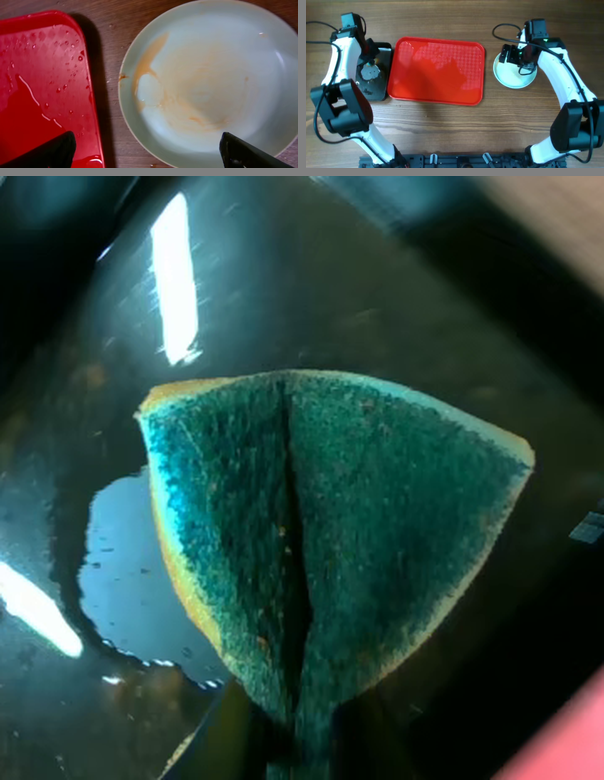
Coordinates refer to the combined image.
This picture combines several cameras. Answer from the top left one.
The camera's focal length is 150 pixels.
Input: In this picture, the plate at x=204, y=84 is left of the gripper or right?
Output: right
Input: Estimate how much forward motion is left before the fingertips come level with the plate at x=204, y=84. Answer in centimeters. Digits only.
Output: 9.2
